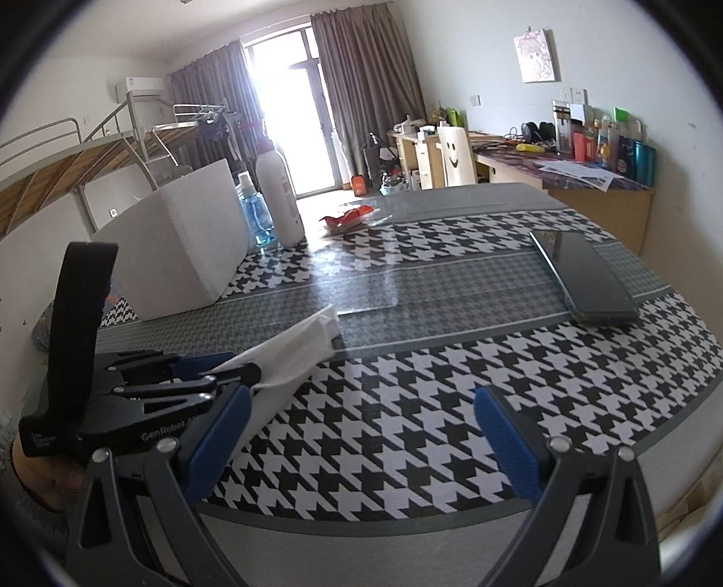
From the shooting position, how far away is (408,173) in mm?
2310

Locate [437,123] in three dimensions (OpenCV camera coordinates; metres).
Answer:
(0.714, -1.767, 2.148)

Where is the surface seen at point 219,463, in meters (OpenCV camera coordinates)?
(-0.047, 0.051, 0.071)

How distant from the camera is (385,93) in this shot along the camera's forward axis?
2.670 m

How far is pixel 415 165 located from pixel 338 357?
248.8 cm

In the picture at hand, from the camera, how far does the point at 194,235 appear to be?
10.51 inches

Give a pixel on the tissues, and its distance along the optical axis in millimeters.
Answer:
[294,350], 185 millimeters

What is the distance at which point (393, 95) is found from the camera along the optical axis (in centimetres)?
268.9

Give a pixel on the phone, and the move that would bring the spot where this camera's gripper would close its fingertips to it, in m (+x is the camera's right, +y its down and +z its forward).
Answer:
[583,276], offset (0.197, -0.065, 0.060)

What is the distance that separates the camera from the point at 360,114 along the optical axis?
2.830 meters

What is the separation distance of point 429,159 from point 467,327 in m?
1.630

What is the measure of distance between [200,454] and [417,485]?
0.338ft

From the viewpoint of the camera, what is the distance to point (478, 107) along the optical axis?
4.956 ft

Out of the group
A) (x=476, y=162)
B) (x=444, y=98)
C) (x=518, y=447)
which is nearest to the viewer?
(x=518, y=447)

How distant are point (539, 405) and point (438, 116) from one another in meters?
2.802

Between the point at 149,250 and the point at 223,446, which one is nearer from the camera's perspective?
the point at 223,446

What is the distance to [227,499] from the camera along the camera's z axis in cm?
12.0

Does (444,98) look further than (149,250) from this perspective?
Yes

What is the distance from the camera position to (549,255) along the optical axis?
224 millimetres
